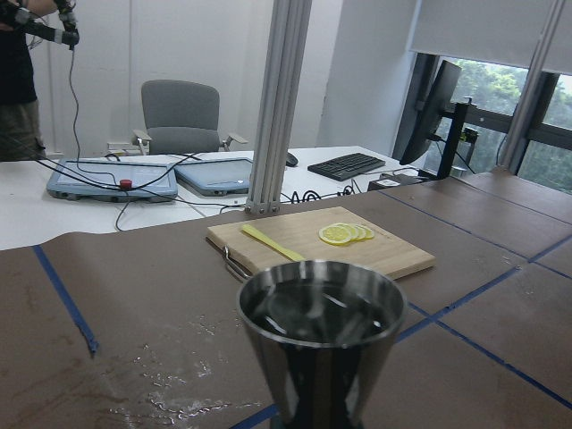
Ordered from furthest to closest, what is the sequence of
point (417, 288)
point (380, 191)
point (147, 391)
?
point (380, 191) > point (417, 288) > point (147, 391)

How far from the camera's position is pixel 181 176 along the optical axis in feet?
3.892

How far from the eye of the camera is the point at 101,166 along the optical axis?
1.126 m

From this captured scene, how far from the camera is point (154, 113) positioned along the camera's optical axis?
2213 millimetres

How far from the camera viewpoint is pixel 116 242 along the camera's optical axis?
62.5 cm

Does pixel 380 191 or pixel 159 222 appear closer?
pixel 159 222

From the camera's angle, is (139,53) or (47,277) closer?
(47,277)

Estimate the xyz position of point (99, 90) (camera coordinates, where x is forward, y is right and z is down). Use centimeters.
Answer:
(236.8, -106.5, -72.0)

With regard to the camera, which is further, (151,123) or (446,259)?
(151,123)

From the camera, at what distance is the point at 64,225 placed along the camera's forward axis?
0.857 metres

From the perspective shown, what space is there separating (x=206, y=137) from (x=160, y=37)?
700mm

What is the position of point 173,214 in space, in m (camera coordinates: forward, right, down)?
(0.989, -0.268, -0.005)

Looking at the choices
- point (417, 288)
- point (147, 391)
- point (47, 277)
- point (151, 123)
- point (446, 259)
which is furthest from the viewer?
point (151, 123)

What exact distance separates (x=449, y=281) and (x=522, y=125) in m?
1.124

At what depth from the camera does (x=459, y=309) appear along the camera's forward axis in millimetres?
620

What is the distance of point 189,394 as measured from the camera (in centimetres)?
39.4

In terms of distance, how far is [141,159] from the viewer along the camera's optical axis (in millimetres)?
1297

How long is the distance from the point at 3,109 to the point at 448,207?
1.359 metres

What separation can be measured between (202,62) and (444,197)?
2077 millimetres

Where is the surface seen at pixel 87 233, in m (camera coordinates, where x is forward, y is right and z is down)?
(0.625, -0.300, 0.025)

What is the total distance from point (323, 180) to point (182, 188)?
1.681ft

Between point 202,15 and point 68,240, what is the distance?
239.0 centimetres

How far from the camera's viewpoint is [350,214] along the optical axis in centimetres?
85.3
